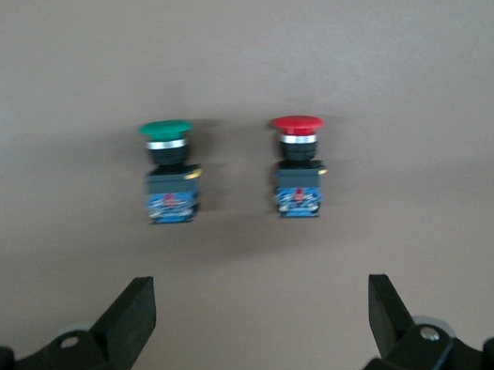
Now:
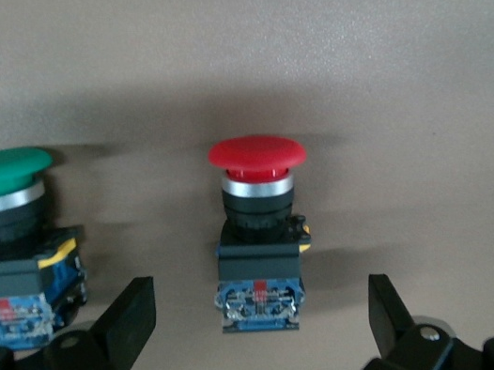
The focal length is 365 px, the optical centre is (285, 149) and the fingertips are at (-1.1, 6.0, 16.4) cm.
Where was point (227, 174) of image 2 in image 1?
[282, 132]
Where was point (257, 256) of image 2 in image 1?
[297, 175]
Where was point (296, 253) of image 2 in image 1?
[318, 174]
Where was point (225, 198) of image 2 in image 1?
[280, 144]
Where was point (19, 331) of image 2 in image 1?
[175, 212]
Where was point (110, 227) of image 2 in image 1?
[216, 165]
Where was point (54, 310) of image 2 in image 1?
[191, 203]
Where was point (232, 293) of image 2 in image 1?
[284, 195]
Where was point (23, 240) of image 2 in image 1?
[176, 166]
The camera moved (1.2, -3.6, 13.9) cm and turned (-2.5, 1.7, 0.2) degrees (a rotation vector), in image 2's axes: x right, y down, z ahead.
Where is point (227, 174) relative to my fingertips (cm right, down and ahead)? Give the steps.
Match in image 1: (282, 132)
Lens distortion: small
Without the rotation = (282, 132) rotated by (2.5, -1.7, -0.2) degrees = (271, 116)
Parallax in y = 116 - 174 = -58 px
Pixels from centre = 116 - 149 = -33 px
Depth = (focal length * move down - pixels from centre * move ahead) / parallax = (365 * (-3.6) - (-33) * 13.9) / (-58) = (-1314 - (-458.7)) / (-58) = -855.3 / (-58) = 14.7 cm
Right of the camera = (x - centre x) * depth / focal length = (227 - 285) * 14.7 / 365 = -2.3 cm
Down from the camera = (y - centre y) * depth / focal length = (174 - 149) * 14.7 / 365 = 1.0 cm
Offset = (right, down, depth) - fingertips = (-2.3, 1.0, 14.7) - (-1.1, 6.0, 16.4) = (-1.2, -5.0, -1.7) cm
Between the fingers? no
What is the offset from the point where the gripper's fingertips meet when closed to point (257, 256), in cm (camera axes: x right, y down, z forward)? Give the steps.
Match in image 1: (297, 175)
Lens distortion: small
Without the rotation = (297, 175) rotated by (2.5, -1.7, -0.2) degrees = (286, 159)
Parallax in y = 159 - 256 = -97 px
Pixels from centre = 159 - 149 = 10 px
Depth = (focal length * move down - pixels from centre * move ahead) / parallax = (365 * (-3.6) - 10 * 13.9) / (-97) = (-1314 - 139) / (-97) = -1453 / (-97) = 15.0 cm
Right of the camera = (x - centre x) * depth / focal length = (257 - 285) * 15.0 / 365 = -1.2 cm
Down from the camera = (y - centre y) * depth / focal length = (256 - 149) * 15.0 / 365 = 4.4 cm
Offset = (right, down, depth) - fingertips = (-1.2, 4.4, 15.0) - (-1.1, 6.0, 16.4) = (-0.1, -1.6, -1.4) cm
Between the fingers? maybe
